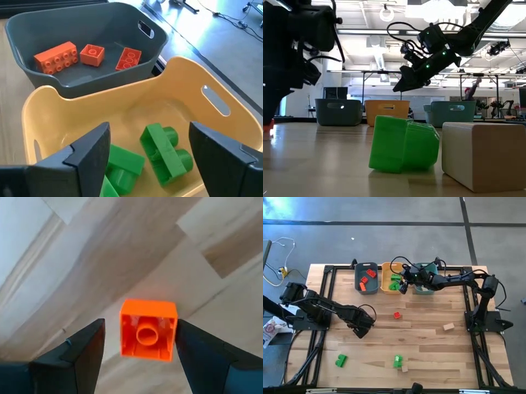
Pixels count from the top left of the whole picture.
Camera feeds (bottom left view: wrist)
Seen from the camera, the red-orange block @ x=148, y=330 lies at a depth of 11 centimeters.
Relative to the camera, point x=25, y=360 sits at a depth of 16 centimeters.
In this image, the depth of point x=125, y=352 is roughly 11 centimeters.
The straight-line distance between point x=107, y=262 and the red-orange block @ x=148, y=330 is 5 centimeters.
The camera sees point x=253, y=305 at a depth of 11 centimeters.
The range from the camera to point x=8, y=231 is 11 centimeters.
Point x=34, y=302 has a depth from the camera of 13 centimeters.
Out of point x=91, y=377 and point x=107, y=262, the one further from the camera is point x=107, y=262.
